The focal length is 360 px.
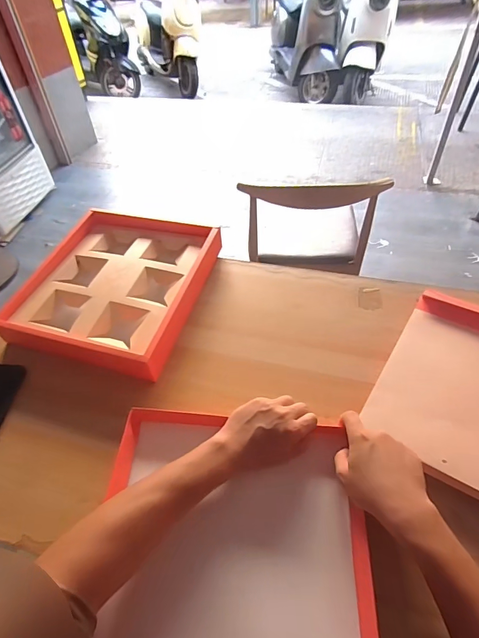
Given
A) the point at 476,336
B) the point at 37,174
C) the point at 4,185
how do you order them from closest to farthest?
the point at 476,336 → the point at 4,185 → the point at 37,174

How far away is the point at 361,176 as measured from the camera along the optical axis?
2.510 meters

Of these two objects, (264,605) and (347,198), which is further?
(347,198)

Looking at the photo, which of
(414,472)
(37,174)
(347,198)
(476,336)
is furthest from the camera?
(37,174)

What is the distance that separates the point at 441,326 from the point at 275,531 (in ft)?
1.385

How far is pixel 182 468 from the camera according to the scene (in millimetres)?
443

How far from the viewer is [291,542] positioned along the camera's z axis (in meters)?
0.467

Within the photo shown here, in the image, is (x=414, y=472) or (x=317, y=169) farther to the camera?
(x=317, y=169)

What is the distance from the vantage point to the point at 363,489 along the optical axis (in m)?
0.418

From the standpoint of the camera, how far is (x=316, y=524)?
468mm

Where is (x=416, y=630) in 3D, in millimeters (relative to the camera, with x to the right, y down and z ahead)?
(182, 324, 382)

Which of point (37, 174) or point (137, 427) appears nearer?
point (137, 427)

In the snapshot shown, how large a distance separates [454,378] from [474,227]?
189.8 cm

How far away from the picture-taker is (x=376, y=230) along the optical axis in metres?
2.044

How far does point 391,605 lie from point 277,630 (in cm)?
13.5

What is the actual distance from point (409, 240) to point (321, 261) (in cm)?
97.5

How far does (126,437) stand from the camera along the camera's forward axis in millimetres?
518

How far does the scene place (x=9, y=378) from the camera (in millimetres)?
613

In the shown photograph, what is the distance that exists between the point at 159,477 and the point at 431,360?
0.445 m

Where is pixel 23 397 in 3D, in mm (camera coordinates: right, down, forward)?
(-367, 134, 592)

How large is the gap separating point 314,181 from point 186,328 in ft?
7.058

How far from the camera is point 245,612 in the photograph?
0.441 m

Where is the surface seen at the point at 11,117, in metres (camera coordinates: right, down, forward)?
(-1.407, -1.236, 2.185)
